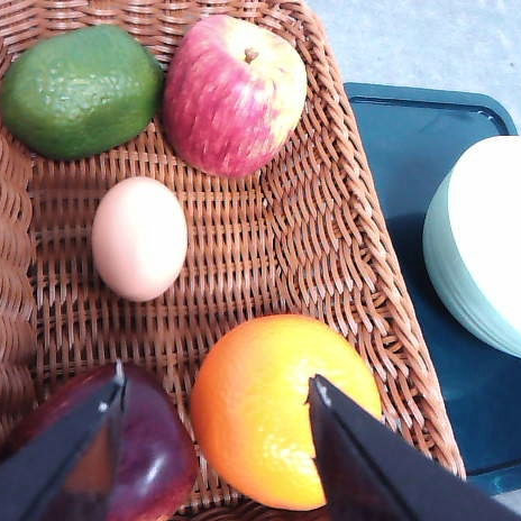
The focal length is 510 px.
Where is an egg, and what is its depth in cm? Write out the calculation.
Position in the image: (139, 239)
Opposite edges: (139, 176), (139, 301)
Size in pixels = 301 - 176 = 125 px
Real size ≈ 5.7 cm
Distance from the camera = focal length × real size / size in pixels = 510 × 5.7 / 125 = 23.3 cm
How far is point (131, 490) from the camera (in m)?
0.17
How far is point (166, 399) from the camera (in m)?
0.19
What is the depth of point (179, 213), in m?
0.24
